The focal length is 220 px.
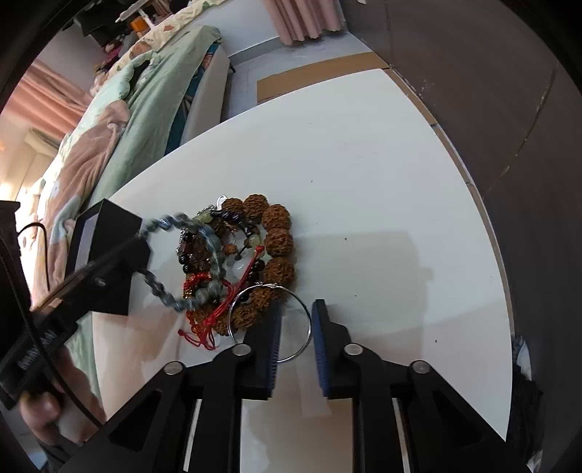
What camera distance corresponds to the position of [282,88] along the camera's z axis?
89.4cm

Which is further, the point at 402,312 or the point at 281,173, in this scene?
the point at 281,173

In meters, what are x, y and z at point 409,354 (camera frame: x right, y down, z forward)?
(0.064, 0.058, 0.103)

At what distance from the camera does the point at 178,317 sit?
6.46 inches

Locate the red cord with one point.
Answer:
(210, 321)

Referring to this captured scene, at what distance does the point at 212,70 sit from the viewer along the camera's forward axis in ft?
2.584

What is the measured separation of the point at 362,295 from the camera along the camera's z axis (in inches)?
4.83

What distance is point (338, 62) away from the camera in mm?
841

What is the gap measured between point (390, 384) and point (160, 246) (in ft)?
0.715

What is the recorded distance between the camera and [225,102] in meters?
0.959

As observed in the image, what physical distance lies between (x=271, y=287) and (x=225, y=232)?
59 millimetres

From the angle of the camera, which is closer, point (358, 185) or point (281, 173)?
point (358, 185)

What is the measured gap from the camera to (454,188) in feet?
0.376

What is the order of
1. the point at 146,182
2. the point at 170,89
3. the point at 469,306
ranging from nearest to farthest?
the point at 469,306, the point at 146,182, the point at 170,89

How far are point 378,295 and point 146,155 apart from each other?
1.735 ft

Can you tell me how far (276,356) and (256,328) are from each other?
0.016 metres

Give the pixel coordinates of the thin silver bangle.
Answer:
[287,328]

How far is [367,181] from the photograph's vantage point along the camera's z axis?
0.457 ft

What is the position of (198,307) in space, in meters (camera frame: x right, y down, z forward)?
(-0.065, 0.039, 0.139)
